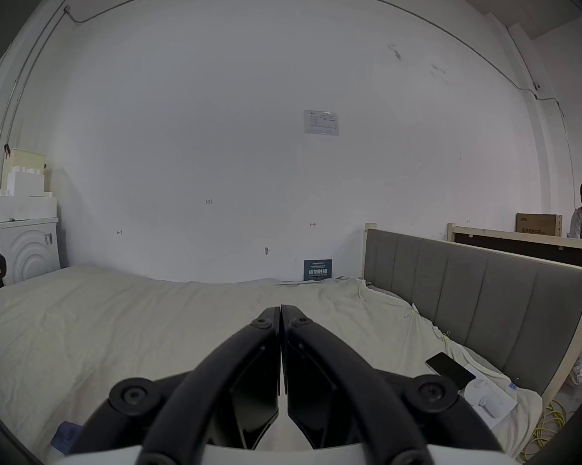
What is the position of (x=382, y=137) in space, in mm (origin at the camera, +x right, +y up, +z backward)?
(629, 635, -1246)

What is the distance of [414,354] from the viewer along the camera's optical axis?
0.47 metres

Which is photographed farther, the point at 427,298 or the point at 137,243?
the point at 137,243

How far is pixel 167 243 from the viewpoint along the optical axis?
44.22 inches

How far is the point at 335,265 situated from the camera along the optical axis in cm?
128.4

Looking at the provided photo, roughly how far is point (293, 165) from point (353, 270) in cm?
75.9

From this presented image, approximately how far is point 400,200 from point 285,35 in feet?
4.77

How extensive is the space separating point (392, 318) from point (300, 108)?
1.23 metres

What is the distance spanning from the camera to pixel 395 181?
1.29 m

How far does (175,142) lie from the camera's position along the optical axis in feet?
3.50

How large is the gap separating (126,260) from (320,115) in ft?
5.16

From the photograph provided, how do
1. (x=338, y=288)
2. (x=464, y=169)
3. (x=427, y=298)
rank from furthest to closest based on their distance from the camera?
(x=464, y=169)
(x=338, y=288)
(x=427, y=298)

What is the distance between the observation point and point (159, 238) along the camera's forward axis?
1.11 m

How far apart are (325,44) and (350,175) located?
1035 millimetres

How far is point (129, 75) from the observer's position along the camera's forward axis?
3.041ft

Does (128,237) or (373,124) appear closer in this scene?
(128,237)

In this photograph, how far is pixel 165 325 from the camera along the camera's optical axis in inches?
23.93

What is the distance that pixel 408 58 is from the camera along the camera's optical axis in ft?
3.97

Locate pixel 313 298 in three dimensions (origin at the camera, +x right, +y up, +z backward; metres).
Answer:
(0.103, -0.304, -0.935)

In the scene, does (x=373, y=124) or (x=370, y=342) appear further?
(x=373, y=124)

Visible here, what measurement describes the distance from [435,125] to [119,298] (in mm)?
2356

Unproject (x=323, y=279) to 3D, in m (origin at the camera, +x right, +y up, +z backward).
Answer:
(0.201, -0.293, -1.280)

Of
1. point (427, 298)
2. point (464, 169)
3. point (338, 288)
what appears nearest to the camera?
point (427, 298)
